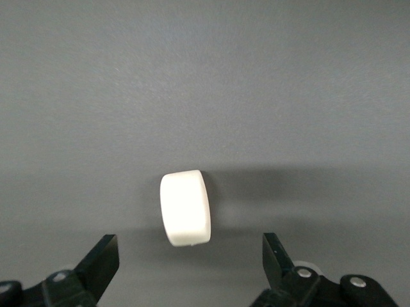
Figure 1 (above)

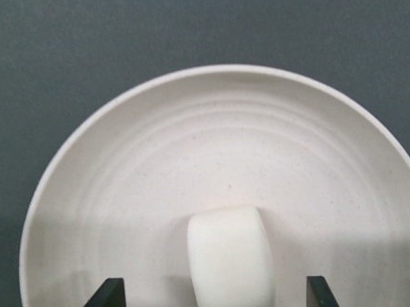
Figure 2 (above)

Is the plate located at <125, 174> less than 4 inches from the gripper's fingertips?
Yes.

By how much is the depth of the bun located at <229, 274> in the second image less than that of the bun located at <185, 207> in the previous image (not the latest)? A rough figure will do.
1 inch.

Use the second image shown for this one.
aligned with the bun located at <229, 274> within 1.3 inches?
Yes.

